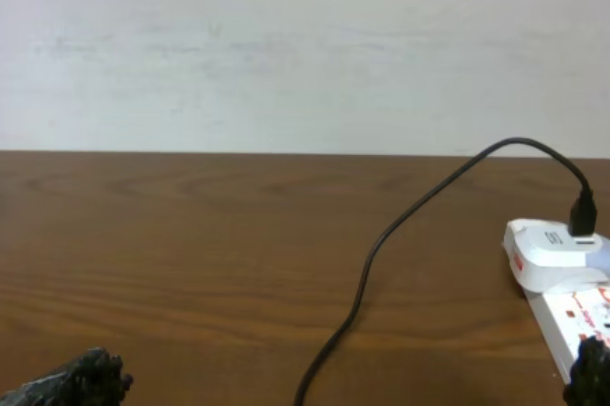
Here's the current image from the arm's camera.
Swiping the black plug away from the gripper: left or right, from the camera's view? right
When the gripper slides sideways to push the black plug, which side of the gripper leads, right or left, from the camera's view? right
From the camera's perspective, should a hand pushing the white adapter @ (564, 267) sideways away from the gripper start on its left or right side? left
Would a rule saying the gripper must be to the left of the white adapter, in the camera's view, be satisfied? yes
